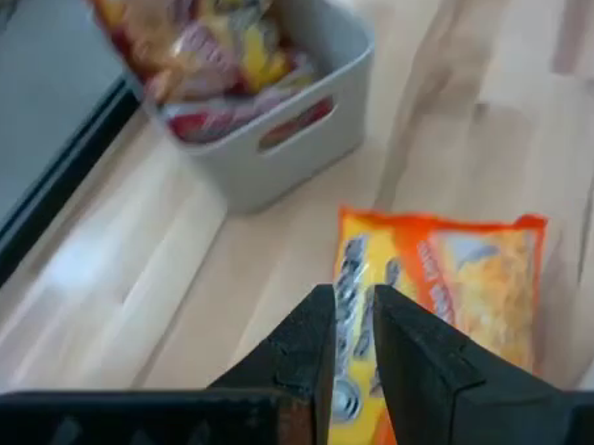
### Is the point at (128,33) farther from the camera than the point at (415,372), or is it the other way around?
It's the point at (128,33).

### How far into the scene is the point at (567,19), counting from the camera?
Depth: 343 mm.

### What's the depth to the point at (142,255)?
The point at (142,255) sits about 304 mm away.

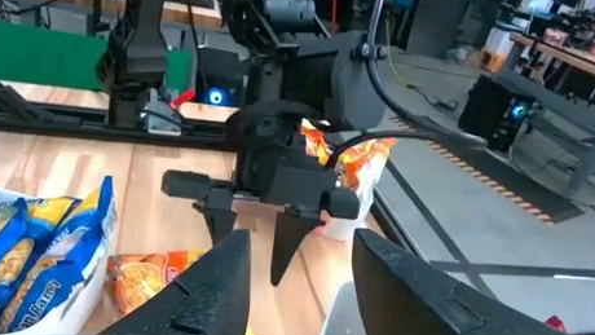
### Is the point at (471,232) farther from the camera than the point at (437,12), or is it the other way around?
It's the point at (437,12).

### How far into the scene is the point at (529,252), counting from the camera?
Depth: 2286 mm.

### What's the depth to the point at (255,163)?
The point at (255,163) sits about 362 mm away.

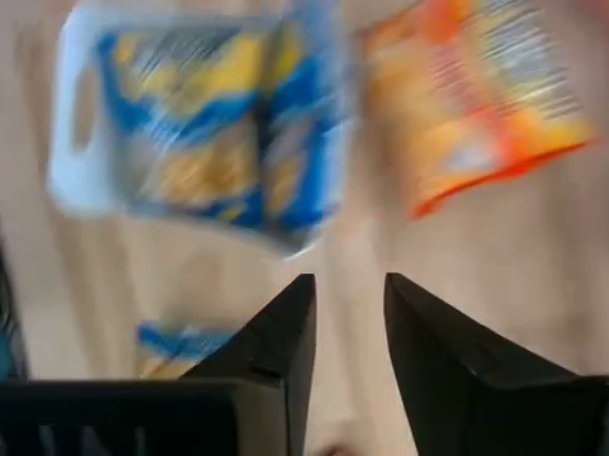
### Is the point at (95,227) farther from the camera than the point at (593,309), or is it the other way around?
It's the point at (95,227).

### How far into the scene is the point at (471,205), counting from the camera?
Depth: 292 mm.

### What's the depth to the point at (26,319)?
The point at (26,319) sits about 414 mm away.

